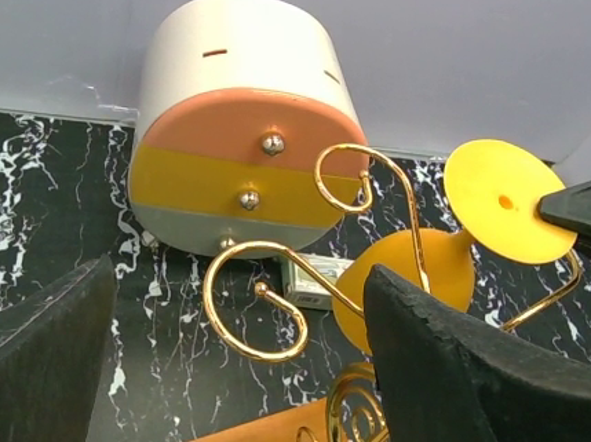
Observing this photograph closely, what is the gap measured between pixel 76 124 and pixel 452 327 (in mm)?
683

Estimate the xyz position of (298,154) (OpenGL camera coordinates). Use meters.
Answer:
(0.002, 0.061, -0.497)

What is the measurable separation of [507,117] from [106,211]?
25.52 inches

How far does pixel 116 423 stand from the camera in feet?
1.588

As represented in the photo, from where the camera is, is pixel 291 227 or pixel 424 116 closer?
pixel 291 227

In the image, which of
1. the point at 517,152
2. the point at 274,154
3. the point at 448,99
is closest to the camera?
the point at 517,152

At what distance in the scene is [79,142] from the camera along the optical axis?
67.0 cm

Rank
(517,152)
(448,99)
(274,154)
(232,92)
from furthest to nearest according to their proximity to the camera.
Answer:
(448,99) → (274,154) → (232,92) → (517,152)

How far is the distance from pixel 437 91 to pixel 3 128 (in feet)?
2.003

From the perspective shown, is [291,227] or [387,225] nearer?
[291,227]

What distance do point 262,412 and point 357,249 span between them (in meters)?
0.263

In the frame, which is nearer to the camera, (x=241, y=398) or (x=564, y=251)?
(x=564, y=251)

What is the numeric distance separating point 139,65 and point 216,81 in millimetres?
281

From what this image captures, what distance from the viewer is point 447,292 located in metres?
0.346

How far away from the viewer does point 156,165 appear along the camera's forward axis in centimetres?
48.3

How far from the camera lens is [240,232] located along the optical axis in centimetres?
57.3

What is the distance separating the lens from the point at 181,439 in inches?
19.55

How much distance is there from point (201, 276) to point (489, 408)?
0.555 m

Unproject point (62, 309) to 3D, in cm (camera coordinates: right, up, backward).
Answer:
(-4.7, -1.8, -10.6)

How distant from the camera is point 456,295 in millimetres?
347

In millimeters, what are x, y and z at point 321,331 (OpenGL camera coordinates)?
(29, -125, -625)

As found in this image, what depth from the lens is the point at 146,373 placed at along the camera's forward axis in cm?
52.2

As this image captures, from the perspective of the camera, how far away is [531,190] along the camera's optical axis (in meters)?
0.298
